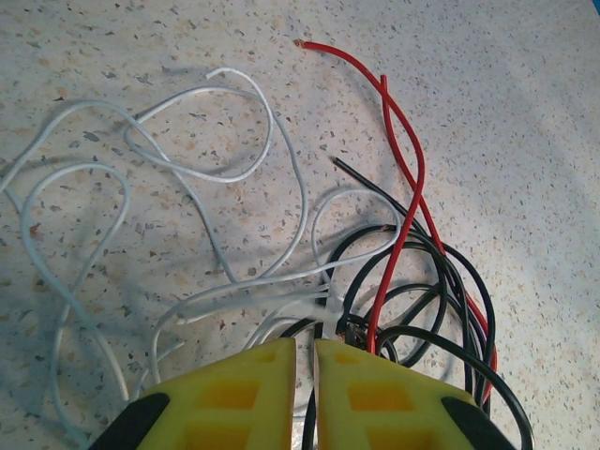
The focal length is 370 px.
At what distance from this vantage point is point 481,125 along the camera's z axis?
0.812ft

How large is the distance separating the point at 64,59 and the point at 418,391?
15.0 cm

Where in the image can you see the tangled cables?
(323, 302)

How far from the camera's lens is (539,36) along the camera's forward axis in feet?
1.09

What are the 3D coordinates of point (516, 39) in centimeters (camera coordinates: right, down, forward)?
(18.4, -15.7, 30.8)

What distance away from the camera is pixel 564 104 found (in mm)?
324

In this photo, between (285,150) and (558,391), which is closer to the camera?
(285,150)

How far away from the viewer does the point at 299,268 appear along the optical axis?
0.499 ft

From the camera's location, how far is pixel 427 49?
0.784 ft

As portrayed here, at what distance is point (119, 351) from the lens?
114mm

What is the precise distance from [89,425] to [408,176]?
0.559ft

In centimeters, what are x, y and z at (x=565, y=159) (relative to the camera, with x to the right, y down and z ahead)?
(21.9, -5.3, 29.7)

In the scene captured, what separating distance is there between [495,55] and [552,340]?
21.3cm

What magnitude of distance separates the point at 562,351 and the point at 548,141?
0.16m

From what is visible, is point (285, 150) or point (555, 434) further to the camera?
point (555, 434)

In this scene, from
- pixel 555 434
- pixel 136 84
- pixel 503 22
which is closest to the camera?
pixel 136 84

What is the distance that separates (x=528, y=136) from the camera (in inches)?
10.89

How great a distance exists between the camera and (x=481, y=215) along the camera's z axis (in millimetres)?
222
